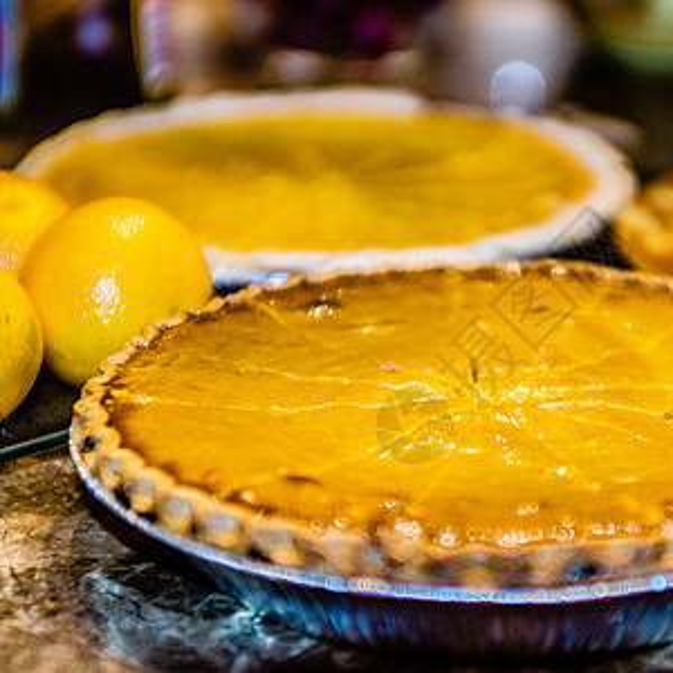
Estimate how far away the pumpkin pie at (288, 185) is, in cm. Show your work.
Endpoints: (69, 201), (615, 146)
Actual span ≈ 22.5 cm
Span in pixels = √((615 - 69)² + (201 - 146)²) = 549 px
Focal length ≈ 2210 px
Distance = focal length × actual span / span in pixels = 2210 × 22.5 / 549 = 90.6 cm
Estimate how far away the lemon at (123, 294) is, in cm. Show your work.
Endpoints: (44, 357), (203, 252)
Actual span ≈ 6.2 cm
Span in pixels = √((203 - 44)² + (357 - 252)²) = 191 px
Distance = focal length × actual span / span in pixels = 2210 × 6.2 / 191 = 71.7 cm
